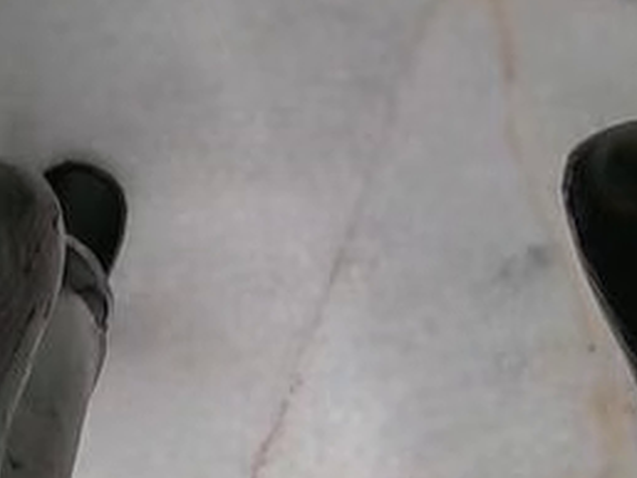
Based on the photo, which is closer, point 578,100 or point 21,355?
point 21,355

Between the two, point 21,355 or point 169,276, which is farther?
point 169,276

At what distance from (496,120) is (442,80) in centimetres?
4.3

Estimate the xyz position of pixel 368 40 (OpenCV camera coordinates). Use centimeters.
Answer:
(3.1, -12.3, 62.5)

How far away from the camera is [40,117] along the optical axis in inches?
23.88

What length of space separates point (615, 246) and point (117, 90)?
1.774 feet

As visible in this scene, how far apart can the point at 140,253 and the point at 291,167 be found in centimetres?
11.0

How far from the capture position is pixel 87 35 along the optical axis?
0.600m

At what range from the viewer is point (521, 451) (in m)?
0.697

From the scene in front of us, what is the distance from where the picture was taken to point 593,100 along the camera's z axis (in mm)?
653

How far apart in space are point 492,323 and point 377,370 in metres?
0.079

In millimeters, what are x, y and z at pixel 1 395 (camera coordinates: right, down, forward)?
(-28, 14, 87)

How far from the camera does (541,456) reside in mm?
699

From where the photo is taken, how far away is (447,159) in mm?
647

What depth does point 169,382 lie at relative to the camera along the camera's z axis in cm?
65.3

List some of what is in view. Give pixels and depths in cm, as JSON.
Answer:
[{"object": "floor", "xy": [197, 1], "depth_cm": 60.6}]

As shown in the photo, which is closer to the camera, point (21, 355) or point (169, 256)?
point (21, 355)

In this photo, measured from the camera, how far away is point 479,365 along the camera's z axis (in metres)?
0.679
